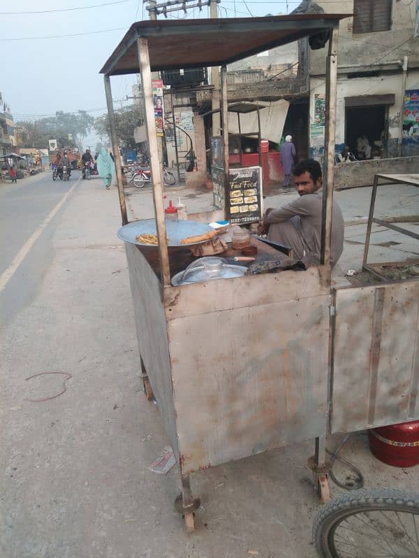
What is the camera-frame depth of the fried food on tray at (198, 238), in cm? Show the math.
Opposite edges: (181, 243), (216, 233)
Actual span across the view ≈ 22.2 cm
Span in the image = √((216 − 181)² + (243 − 233)²) = 36 px
Focal length ≈ 420 px
Depth = focal length × actual span / span in the image = 420 × 22.2 / 36 = 259.0 cm
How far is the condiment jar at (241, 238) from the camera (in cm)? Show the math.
Opposite edges: (238, 226), (238, 250)
Actual span across the view ≈ 15.4 cm
Span in the image = 250 − 226 = 24 px
Depth = focal length × actual span / span in the image = 420 × 15.4 / 24 = 269.5 cm
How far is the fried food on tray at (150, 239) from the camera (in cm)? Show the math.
Opposite edges: (135, 238), (168, 241)
Actual span across the view ≈ 19.9 cm
Span in the image = √((168 − 135)² + (241 − 238)²) = 33 px
Depth = focal length × actual span / span in the image = 420 × 19.9 / 33 = 253.3 cm
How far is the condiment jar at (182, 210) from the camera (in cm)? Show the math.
Opposite edges: (180, 198), (182, 219)
Actual span across the view ≈ 18.1 cm
Span in the image = √((182 − 180)² + (219 − 198)²) = 21 px
Depth = focal length × actual span / span in the image = 420 × 18.1 / 21 = 362.0 cm
